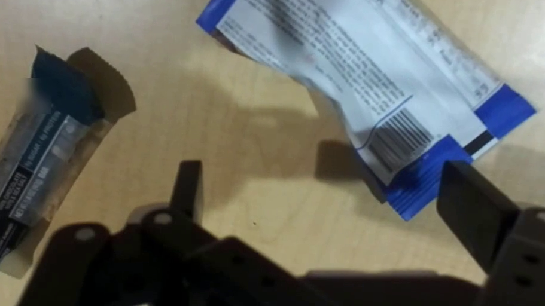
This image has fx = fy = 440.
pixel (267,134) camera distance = 220 mm
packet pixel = (352,44)
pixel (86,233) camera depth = 104 mm
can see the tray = no
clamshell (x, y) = not found
